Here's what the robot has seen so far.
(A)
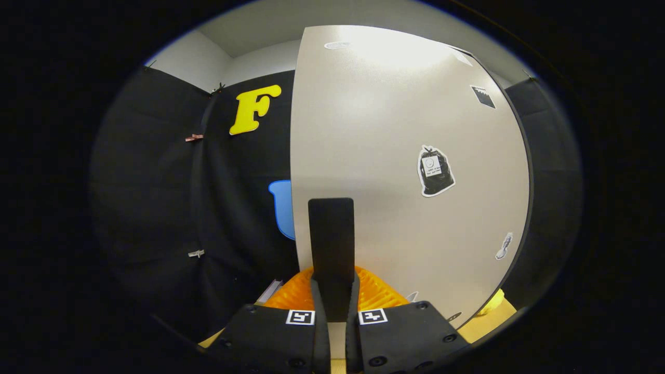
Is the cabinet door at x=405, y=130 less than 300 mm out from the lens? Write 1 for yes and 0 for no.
1

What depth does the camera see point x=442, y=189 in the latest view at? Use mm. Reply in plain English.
The distance from the camera to point x=442, y=189 in the latest view is 139 mm.

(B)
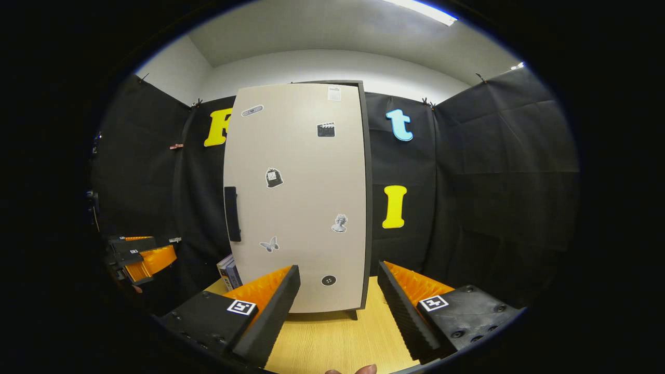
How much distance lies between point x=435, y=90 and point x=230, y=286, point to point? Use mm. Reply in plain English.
distance from point x=435, y=90 to point x=230, y=286 is roughly 1996 mm

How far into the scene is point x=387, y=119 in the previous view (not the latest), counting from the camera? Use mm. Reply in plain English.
The estimated depth of point x=387, y=119 in the previous view (not the latest) from the camera is 139 mm.

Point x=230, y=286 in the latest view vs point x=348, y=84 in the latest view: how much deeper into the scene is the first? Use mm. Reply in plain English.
The front-to-back separation from point x=348, y=84 in the latest view back to point x=230, y=286 in the latest view is 67 mm.

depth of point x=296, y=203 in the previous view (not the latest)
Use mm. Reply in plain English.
From the lens, point x=296, y=203 in the previous view (not the latest) is about 143 mm away.

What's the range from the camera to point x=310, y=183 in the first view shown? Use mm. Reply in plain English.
Point x=310, y=183 in the first view shown appears at a camera distance of 144 mm.

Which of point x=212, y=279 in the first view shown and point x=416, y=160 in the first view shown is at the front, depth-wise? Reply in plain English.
Between point x=212, y=279 in the first view shown and point x=416, y=160 in the first view shown, the one closer to the camera is point x=416, y=160 in the first view shown.

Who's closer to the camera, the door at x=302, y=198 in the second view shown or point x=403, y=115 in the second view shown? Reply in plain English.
Looking at the door at x=302, y=198 in the second view shown and point x=403, y=115 in the second view shown, the camera sits closer to the door at x=302, y=198 in the second view shown.

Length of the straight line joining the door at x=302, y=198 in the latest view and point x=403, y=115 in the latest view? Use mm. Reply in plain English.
The vector from the door at x=302, y=198 in the latest view to point x=403, y=115 in the latest view has a length of 955 mm.

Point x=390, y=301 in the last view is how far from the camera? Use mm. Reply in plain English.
The camera is separated from point x=390, y=301 in the last view by 93 mm.

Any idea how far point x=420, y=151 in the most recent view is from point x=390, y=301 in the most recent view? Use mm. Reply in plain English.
A string stretched from point x=420, y=151 in the most recent view to point x=390, y=301 in the most recent view would measure 1023 mm.

